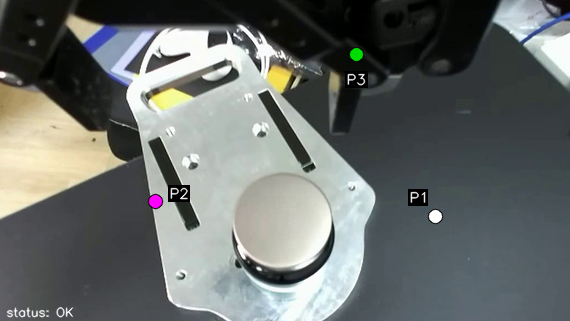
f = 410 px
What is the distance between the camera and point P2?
349 millimetres.

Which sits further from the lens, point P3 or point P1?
Point P1.

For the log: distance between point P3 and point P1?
289 millimetres.

